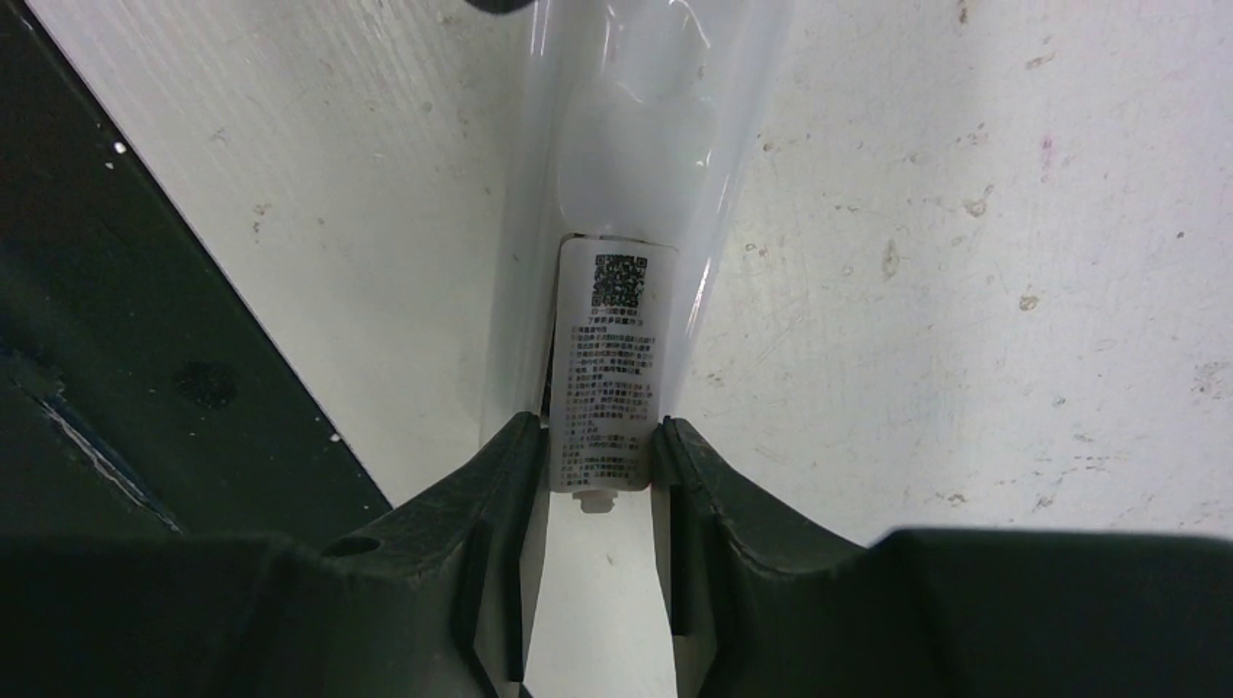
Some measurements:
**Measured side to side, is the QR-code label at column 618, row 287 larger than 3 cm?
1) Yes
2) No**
2) No

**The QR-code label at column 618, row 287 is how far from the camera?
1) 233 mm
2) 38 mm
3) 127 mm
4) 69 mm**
3) 127 mm

